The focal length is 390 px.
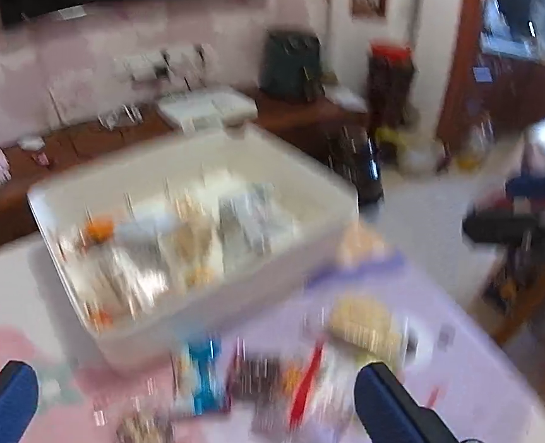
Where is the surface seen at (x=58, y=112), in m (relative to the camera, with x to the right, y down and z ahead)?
(-0.816, -0.452, 1.320)

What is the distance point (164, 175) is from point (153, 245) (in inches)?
6.25

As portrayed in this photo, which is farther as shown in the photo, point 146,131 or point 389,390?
point 146,131

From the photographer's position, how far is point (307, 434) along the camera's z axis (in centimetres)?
28.0

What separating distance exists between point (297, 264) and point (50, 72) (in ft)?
4.31

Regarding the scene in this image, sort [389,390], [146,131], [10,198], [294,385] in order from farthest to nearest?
1. [146,131]
2. [10,198]
3. [294,385]
4. [389,390]

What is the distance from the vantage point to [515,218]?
0.15 metres

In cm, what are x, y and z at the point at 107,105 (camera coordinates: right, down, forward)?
(-65.2, -48.9, 143.4)

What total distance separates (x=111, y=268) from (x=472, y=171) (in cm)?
230.2

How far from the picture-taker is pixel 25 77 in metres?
1.16

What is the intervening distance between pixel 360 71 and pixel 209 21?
87.8 cm

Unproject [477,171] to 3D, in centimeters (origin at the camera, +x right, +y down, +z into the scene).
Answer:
(128.7, -32.6, 216.3)

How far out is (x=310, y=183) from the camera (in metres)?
0.48

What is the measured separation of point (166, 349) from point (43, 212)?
0.23m

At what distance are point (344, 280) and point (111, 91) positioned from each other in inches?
52.64

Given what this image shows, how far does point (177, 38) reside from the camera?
4.750 ft

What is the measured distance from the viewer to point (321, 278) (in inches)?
18.05

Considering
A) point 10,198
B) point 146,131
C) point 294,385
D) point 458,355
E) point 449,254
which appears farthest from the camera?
point 449,254

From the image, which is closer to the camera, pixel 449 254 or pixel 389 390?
pixel 389 390

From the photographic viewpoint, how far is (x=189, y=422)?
0.31m

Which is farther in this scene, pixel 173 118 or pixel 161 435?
pixel 173 118

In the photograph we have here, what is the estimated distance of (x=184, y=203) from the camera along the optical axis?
47.5cm

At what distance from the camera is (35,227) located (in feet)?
3.70
